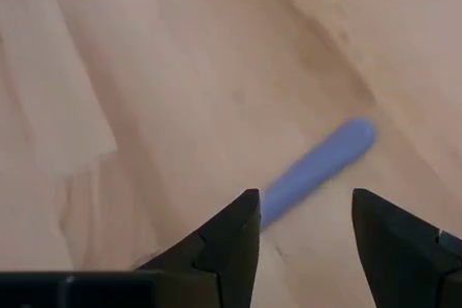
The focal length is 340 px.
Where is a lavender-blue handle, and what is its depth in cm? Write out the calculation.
Location: (349, 141)
Edge pixels: (302, 156), (322, 182)
Span in the image = √((322 - 302)² + (182 - 156)²) = 33 px
Real span ≈ 1.7 cm
Distance from the camera = focal length · real span / span in the image = 340 · 1.7 / 33 = 17.5 cm
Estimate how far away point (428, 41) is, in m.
0.199
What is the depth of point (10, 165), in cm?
20.6
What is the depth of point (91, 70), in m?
0.223
